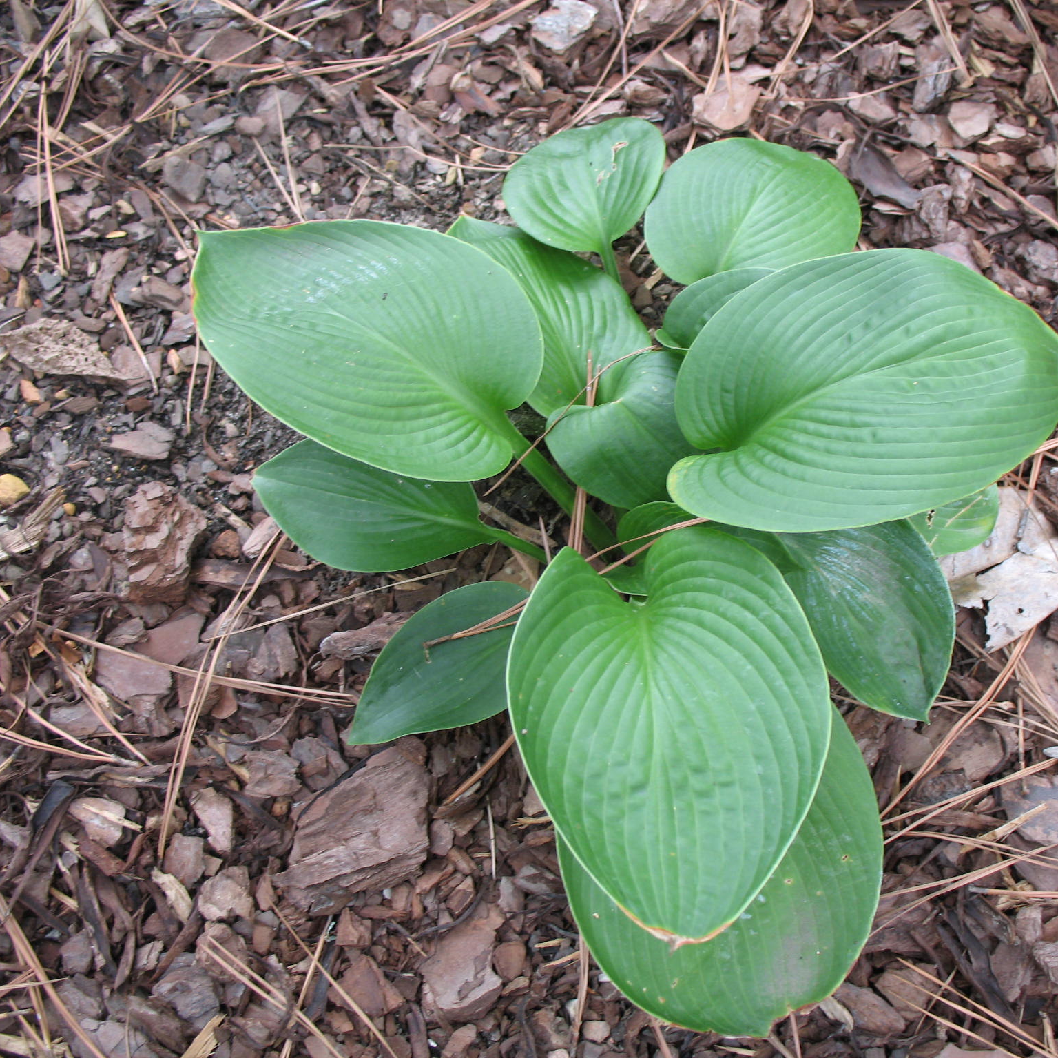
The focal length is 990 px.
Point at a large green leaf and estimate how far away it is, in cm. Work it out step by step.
Location: (672, 724)
Endpoints: (656, 543), (698, 938)
Apparent size = √((698 - 656)² + (938 - 543)²) = 397 px
True size ≈ 16.2 cm
Depth = focal length · true size / apparent size = 990 · 16.2 / 397 = 40.4 cm
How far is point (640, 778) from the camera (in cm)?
39.9
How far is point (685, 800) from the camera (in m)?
0.394
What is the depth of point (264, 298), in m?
0.453
